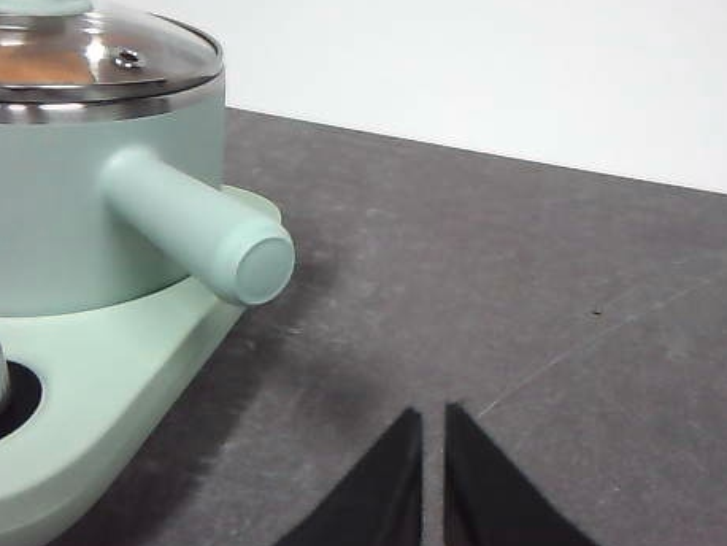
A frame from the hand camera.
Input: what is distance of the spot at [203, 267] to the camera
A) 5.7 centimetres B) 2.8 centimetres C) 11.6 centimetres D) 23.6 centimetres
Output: D)
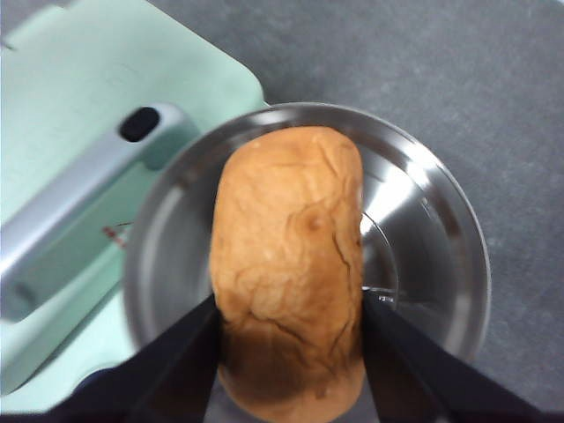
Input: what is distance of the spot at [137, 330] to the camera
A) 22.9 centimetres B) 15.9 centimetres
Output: B)
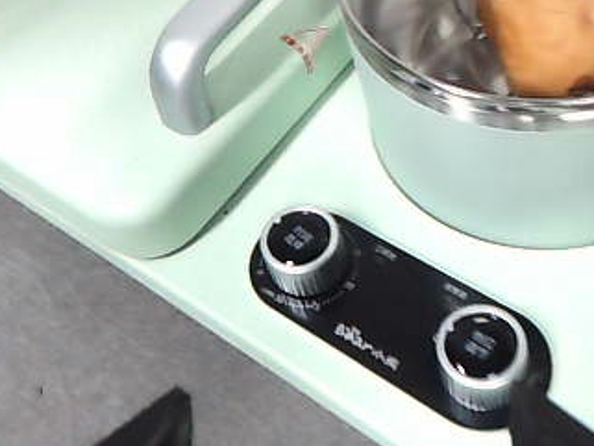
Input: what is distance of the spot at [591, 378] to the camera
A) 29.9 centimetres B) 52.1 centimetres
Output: A)
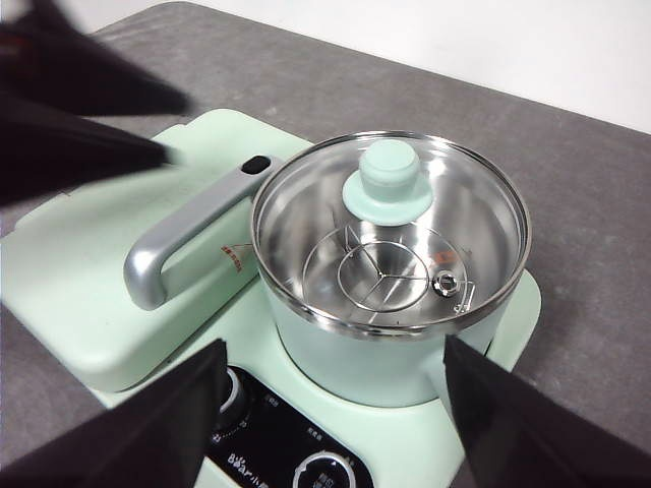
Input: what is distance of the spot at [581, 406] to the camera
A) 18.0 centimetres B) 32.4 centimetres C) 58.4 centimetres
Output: B)
